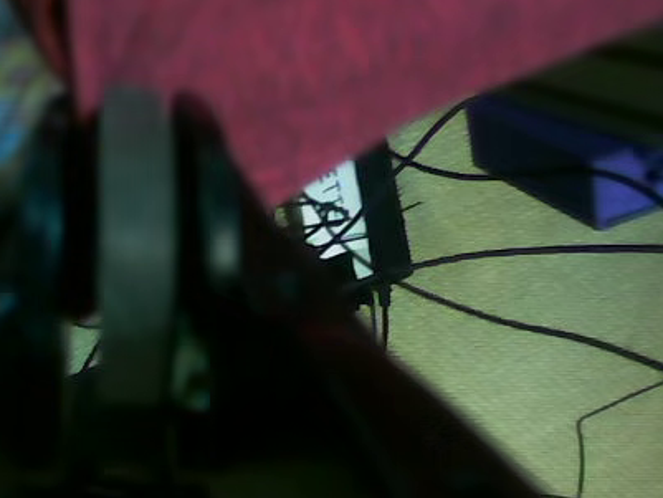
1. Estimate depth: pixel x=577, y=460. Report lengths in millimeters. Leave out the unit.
1264
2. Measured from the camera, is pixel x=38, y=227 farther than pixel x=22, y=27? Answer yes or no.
No.
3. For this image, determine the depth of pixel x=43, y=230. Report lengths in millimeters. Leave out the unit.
87
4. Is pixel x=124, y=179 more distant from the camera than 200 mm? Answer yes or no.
No.
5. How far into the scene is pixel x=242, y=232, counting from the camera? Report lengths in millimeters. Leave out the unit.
91
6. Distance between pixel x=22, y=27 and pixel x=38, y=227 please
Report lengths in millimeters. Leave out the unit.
97
